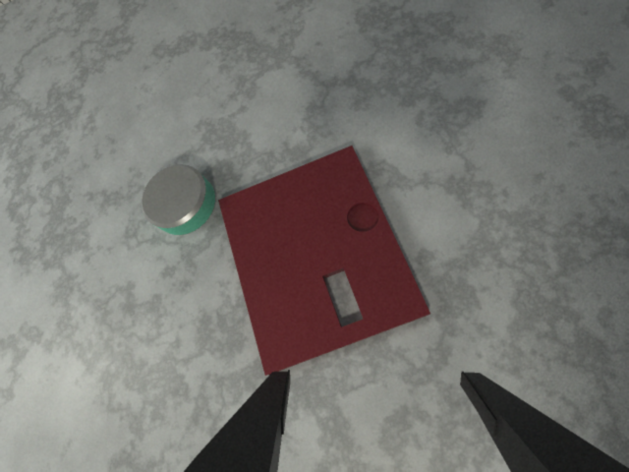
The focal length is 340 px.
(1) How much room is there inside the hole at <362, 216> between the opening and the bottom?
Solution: Approx. 0.7 centimetres
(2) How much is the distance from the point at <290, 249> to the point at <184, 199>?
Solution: Approx. 14.3 centimetres
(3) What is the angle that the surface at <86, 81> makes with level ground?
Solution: Approx. 0°
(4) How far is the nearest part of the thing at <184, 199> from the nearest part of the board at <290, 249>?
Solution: Approx. 0.9 centimetres
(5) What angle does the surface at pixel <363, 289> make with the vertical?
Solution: Approx. 90°
